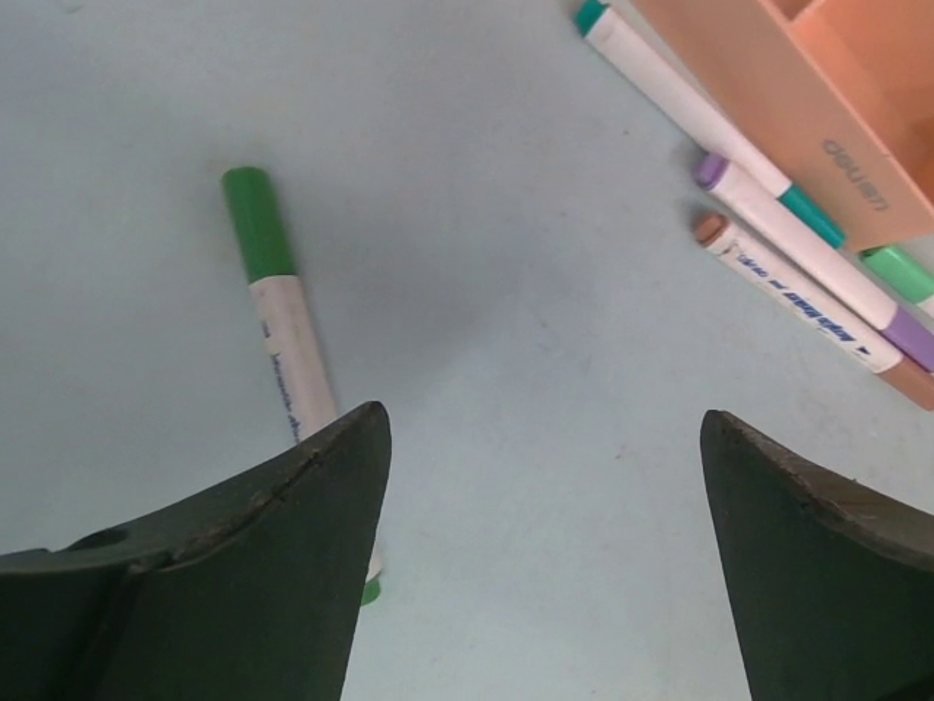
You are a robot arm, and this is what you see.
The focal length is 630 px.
Q: Measure the sideways offset of the green cap at pixel (246, 182) from the jaws. Report lengths in inches. A rough figure will do.
A: 3 inches left
Q: What's the distance from my viewpoint to the green cap at pixel (246, 182) (inches)? A rough figure will do.
A: about 7 inches
